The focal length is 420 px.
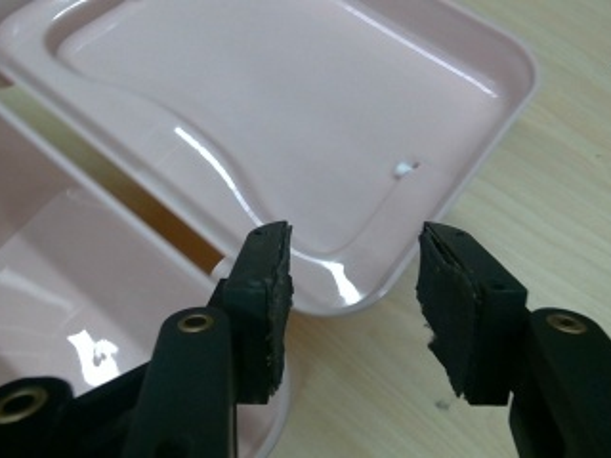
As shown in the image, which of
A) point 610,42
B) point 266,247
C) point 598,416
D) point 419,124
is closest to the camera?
point 598,416

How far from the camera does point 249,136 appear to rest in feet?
0.61

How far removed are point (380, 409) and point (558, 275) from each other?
135 mm

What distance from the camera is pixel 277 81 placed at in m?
0.20

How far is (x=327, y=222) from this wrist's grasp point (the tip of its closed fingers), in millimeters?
57

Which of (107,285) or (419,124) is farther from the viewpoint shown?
(107,285)

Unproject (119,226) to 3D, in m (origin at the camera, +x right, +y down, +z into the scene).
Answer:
(-0.119, -0.002, 0.269)

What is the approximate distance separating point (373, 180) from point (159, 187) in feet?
0.28

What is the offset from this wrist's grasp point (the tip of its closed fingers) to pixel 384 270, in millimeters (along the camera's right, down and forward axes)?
(16, 8, 33)

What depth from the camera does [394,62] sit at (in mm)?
205

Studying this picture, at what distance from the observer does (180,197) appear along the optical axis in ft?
0.50

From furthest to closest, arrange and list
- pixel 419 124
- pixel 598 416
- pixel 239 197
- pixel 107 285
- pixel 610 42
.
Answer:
pixel 610 42 > pixel 107 285 > pixel 419 124 > pixel 239 197 > pixel 598 416

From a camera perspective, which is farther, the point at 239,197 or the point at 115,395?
the point at 239,197

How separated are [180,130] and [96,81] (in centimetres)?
5.0

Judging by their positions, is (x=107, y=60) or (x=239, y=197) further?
(x=107, y=60)

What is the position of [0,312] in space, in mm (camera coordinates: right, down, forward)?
(-185, 51, 257)

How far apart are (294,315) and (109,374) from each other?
112 millimetres

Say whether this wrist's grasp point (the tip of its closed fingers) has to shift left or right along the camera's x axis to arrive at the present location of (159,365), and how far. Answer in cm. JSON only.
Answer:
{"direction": "left", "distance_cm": 3.4}

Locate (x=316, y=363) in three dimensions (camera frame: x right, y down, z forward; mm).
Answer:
(6, 78, 240)

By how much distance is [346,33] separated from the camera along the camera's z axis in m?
0.21

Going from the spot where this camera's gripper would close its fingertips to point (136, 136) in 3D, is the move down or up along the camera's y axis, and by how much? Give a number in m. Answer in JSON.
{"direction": "up", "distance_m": 0.043}

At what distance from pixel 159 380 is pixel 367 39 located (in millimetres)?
200

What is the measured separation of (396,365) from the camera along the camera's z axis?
238 mm

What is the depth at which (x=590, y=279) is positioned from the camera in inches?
9.69

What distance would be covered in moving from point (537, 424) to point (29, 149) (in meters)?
0.26

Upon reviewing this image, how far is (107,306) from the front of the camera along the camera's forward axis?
255mm

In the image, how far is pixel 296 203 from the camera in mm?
172
